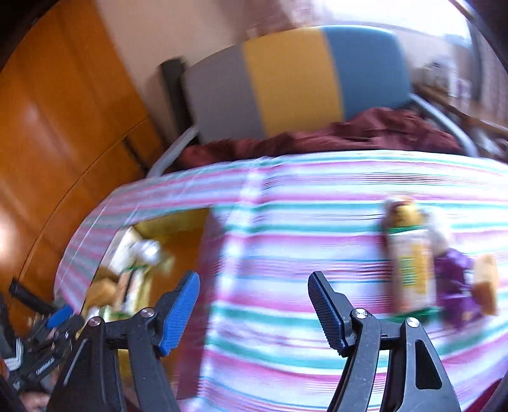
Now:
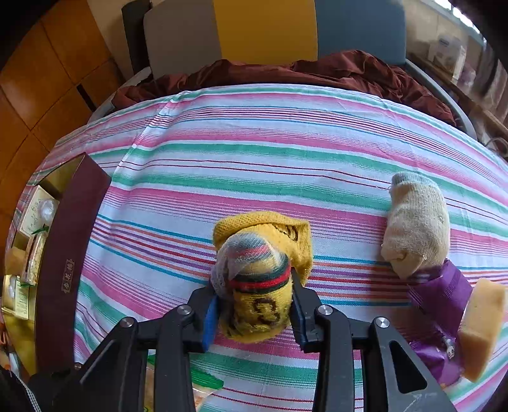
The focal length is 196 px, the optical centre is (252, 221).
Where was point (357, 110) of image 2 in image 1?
[389, 167]
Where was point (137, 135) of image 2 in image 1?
[236, 194]
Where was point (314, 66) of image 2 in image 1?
[348, 129]
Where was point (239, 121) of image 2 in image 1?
[320, 186]
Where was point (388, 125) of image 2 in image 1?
[410, 175]
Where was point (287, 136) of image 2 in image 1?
[354, 195]
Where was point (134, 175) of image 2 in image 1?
[249, 225]
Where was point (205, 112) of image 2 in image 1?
[291, 178]
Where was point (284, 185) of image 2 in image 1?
[361, 226]
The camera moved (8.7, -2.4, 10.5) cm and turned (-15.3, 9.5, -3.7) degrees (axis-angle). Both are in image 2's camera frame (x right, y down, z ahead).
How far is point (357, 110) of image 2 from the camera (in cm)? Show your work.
Same point in image 1: (389, 167)
Lens distortion: too large to triangulate
Depth by eye ~ 19.8 cm
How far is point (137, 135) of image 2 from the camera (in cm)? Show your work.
Same point in image 1: (236, 194)
Lens distortion: too large to triangulate
Depth by eye ~ 23.4 cm
